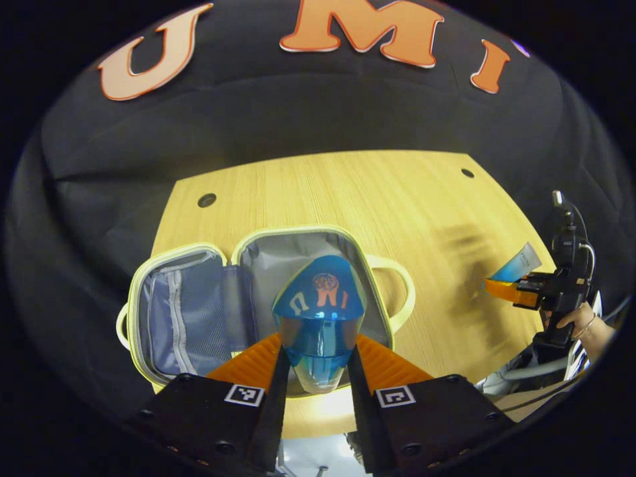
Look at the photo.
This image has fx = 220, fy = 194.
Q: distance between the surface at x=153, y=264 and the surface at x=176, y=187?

34.6 cm.

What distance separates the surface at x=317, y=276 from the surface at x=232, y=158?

56.2 cm.

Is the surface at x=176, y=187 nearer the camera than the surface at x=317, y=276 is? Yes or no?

No.

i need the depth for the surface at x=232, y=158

52.6 cm.

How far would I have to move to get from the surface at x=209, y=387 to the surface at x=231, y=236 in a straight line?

42.2 cm.

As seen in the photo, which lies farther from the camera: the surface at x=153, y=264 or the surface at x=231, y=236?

The surface at x=231, y=236.

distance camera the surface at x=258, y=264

40.0 cm.

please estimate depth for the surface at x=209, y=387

6.0 cm.

